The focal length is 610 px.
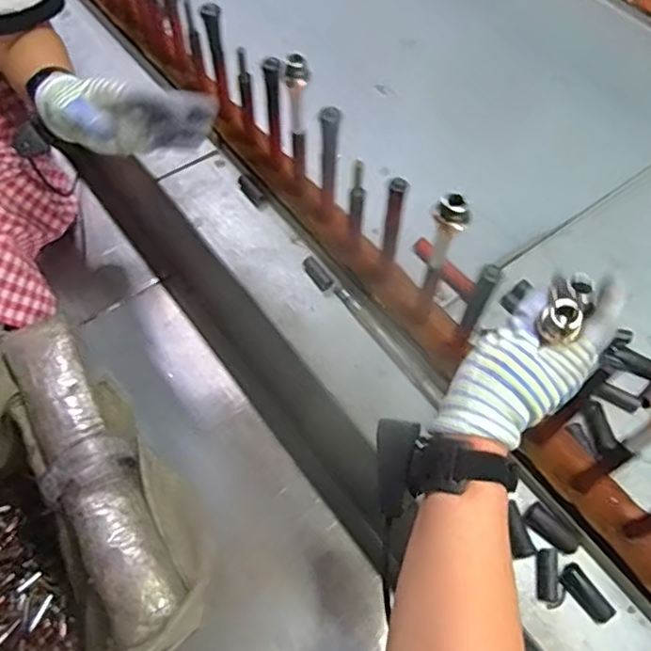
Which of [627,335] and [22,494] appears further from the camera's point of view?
[22,494]

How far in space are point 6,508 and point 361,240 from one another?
0.865 meters

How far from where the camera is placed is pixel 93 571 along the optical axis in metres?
0.648

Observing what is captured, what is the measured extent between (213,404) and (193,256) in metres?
0.229

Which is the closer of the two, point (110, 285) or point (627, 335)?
point (627, 335)

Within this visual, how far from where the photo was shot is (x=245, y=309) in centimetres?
84.5

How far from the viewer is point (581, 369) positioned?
0.413 metres

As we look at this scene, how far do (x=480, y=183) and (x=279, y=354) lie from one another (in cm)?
35.5

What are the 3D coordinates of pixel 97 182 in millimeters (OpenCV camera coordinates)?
(-373, -233, 1004)

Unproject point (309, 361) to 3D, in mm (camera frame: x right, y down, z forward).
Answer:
(-17, 38, 645)

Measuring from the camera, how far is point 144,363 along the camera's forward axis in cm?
83.1

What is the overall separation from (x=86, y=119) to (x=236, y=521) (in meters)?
0.463

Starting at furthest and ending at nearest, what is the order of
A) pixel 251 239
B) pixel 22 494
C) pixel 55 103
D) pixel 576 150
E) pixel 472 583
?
pixel 22 494 → pixel 576 150 → pixel 251 239 → pixel 55 103 → pixel 472 583

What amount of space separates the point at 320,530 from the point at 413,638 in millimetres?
360

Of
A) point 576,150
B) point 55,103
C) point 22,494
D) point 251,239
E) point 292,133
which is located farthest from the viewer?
point 22,494

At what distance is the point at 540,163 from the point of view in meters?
0.832

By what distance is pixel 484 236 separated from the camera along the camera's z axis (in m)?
0.821

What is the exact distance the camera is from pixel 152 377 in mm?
821

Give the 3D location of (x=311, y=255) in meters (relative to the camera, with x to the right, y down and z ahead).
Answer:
(-0.015, -0.078, 0.681)

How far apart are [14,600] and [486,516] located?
0.942 metres

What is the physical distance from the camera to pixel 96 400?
79.4 centimetres

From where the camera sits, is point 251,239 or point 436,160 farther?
point 436,160

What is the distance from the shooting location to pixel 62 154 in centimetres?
100.6
